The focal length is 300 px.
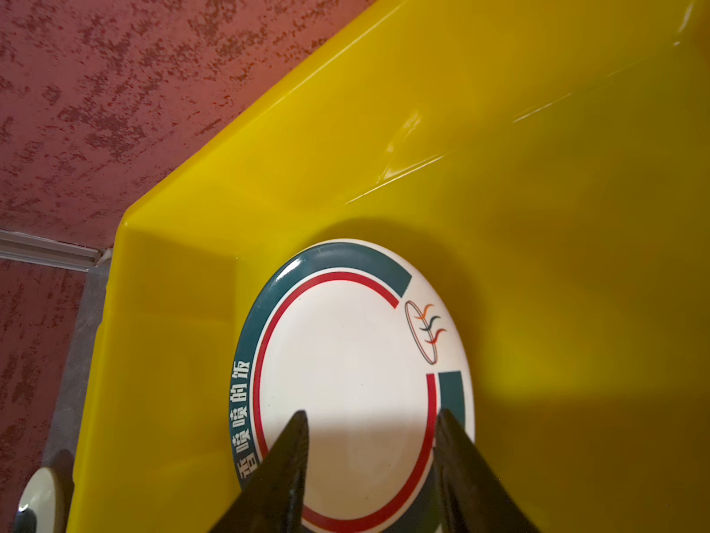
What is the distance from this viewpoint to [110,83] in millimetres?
219

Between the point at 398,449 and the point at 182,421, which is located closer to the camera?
the point at 398,449

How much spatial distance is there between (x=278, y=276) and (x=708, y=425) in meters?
0.230

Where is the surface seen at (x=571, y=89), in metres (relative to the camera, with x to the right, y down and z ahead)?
(0.115, -0.087, 0.152)

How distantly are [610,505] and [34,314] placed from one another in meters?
0.786

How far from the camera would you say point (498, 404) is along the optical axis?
0.146 meters

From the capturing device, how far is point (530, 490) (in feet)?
0.437

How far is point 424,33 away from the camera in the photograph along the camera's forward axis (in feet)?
0.403

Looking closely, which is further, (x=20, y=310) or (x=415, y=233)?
(x=20, y=310)

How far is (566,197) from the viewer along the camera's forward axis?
147 mm

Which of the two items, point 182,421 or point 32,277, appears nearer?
point 182,421

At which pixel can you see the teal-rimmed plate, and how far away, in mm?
(344,351), 194 mm

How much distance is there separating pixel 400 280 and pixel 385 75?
0.098 m

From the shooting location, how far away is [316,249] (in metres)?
0.210

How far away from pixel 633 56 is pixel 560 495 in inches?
7.58

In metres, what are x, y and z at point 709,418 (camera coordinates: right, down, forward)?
(0.134, 0.053, 0.107)

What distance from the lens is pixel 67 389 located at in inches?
19.64

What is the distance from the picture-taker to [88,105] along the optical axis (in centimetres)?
24.0
